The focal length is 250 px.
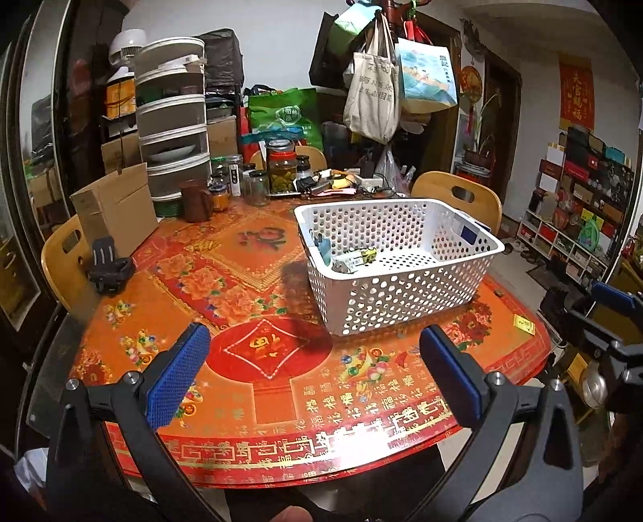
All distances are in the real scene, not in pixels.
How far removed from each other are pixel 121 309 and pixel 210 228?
0.34 m

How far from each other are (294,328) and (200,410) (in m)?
0.18

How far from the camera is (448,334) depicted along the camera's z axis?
1.098 ft

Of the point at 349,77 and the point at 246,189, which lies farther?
the point at 349,77

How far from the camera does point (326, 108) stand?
130.7cm

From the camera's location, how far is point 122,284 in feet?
1.37

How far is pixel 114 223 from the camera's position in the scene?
1.439ft

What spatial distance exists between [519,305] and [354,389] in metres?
0.39

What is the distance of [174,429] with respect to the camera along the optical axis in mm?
203

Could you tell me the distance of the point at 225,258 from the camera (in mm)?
515

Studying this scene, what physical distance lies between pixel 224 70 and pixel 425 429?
4.651 feet

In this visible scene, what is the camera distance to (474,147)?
6.262ft

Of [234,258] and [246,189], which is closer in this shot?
[234,258]

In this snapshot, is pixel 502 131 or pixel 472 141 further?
pixel 502 131

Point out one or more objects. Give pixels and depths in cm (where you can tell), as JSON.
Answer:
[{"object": "cardboard box", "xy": [115, 210], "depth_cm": 43.7}, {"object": "round red patterned table", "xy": [257, 353], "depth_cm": 31.6}, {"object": "small yellow tag", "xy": [525, 323]}, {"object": "drawer tower", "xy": [173, 116], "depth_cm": 56.5}, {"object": "black clamp", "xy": [109, 266], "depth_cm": 38.2}, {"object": "white perforated basket", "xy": [402, 297], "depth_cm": 29.8}]

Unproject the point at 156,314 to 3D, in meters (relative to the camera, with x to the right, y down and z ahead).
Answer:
(-0.279, 0.107, 0.362)

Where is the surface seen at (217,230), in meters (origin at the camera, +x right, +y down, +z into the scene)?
(-0.261, -0.062, 0.624)

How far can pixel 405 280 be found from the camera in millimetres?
277
